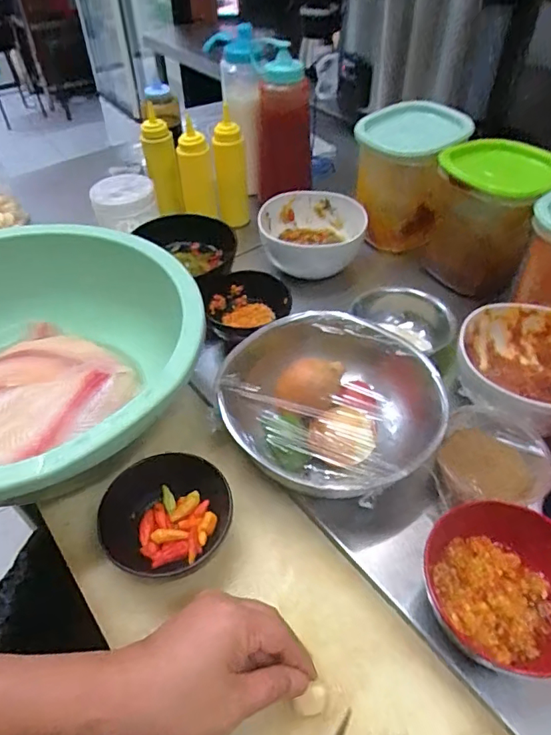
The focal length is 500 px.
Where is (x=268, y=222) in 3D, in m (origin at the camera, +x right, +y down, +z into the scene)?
(-0.010, -0.211, 0.731)

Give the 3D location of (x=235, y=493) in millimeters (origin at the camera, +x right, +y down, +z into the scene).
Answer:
(-39, 123, 487)

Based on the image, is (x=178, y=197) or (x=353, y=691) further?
(x=178, y=197)

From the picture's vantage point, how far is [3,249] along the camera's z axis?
1.838 feet

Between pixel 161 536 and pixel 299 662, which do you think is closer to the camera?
pixel 299 662

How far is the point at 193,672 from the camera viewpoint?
1.011ft

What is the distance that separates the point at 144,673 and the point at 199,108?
1.18 meters

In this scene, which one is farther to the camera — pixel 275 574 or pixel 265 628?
pixel 275 574

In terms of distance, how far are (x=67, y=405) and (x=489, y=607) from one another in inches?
16.95

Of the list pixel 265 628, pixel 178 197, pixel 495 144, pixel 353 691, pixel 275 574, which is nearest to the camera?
pixel 265 628

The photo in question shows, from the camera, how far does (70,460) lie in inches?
14.63

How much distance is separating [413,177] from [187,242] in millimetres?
321

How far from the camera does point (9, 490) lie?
0.36 meters

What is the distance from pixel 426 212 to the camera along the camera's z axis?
0.69m

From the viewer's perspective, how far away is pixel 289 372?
1.753ft

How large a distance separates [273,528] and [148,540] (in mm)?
110

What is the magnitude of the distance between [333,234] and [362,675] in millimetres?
572

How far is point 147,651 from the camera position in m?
0.32

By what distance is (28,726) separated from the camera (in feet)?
0.92

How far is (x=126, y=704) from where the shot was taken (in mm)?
295

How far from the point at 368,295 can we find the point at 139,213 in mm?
329

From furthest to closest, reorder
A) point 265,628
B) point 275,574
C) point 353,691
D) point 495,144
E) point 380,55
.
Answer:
1. point 380,55
2. point 495,144
3. point 275,574
4. point 353,691
5. point 265,628

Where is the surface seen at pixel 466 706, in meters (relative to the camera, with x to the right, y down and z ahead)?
(0.141, 0.251, 0.371)
